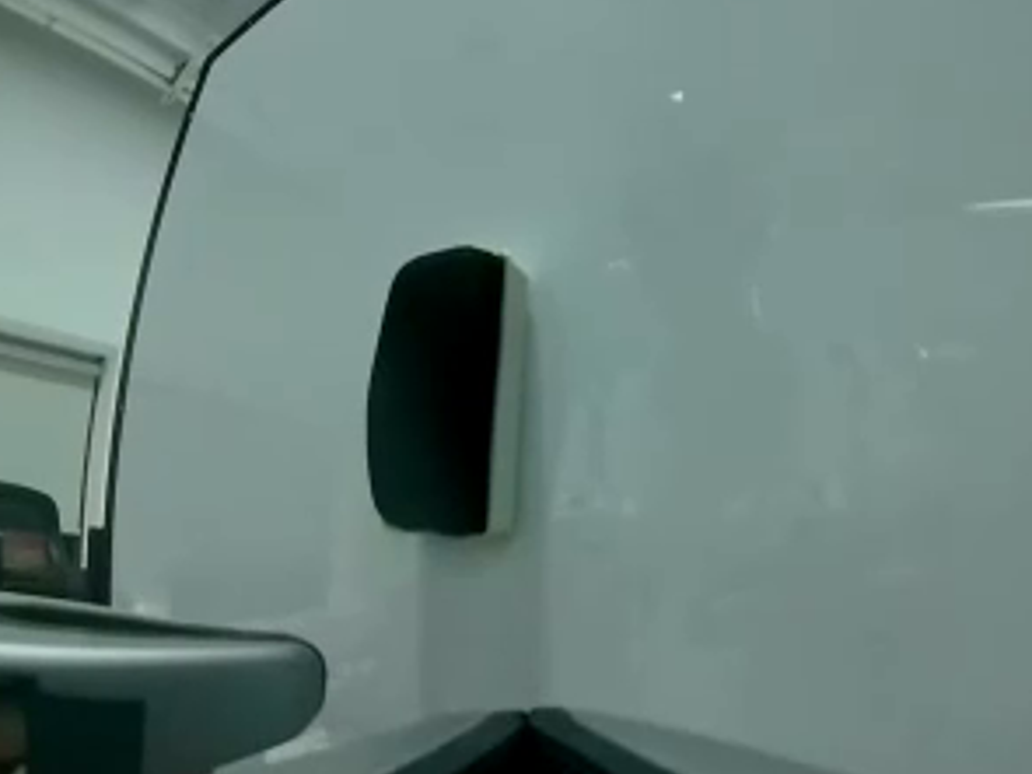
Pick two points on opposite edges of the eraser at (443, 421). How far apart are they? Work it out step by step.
Physical size ≈ 10.7 cm
Edge pixels: (438, 537), (452, 250)
Size in pixels = √((452 - 438)² + (537 - 250)²) = 287 px
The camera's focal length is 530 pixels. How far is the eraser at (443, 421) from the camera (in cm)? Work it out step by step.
Depth = focal length · physical size / size in pixels = 530 · 10.7 / 287 = 19.8 cm
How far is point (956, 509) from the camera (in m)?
0.125
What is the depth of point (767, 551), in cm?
15.0
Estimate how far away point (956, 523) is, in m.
0.124
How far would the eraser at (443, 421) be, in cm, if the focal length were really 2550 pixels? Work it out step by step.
Depth = focal length · physical size / size in pixels = 2550 · 10.7 / 287 = 95.1 cm
